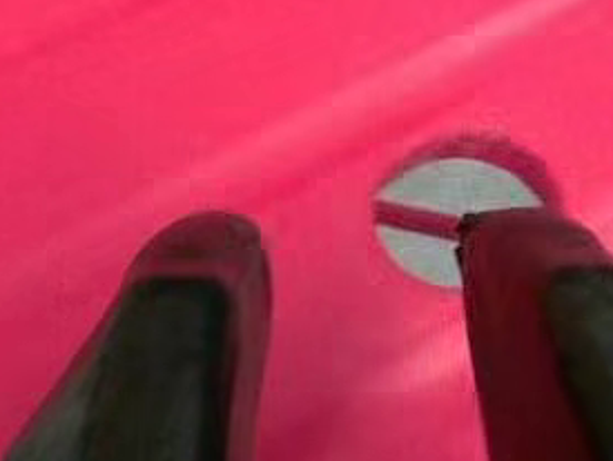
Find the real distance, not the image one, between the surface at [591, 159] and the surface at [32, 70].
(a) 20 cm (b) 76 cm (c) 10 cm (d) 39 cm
c
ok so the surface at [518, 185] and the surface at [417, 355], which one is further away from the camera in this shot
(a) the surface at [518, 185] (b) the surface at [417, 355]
a
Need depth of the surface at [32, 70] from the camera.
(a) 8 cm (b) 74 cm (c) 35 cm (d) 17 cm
d
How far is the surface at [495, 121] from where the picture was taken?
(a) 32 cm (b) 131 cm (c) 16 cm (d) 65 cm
c
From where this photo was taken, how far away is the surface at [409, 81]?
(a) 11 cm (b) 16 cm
b
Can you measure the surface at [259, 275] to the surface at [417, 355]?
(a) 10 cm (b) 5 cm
b
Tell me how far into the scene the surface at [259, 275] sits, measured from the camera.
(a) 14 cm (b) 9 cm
b
